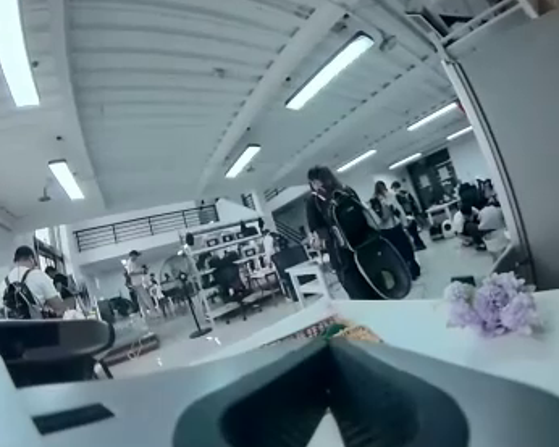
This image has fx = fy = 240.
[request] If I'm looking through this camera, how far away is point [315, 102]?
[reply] 3.39 m.
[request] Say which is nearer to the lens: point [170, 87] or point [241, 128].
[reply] Point [170, 87].
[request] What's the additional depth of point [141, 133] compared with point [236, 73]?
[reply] 0.53 m.
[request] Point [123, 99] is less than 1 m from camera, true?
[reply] Nope.
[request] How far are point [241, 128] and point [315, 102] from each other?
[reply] 1.17 m.
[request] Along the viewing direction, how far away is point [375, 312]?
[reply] 0.70 m.
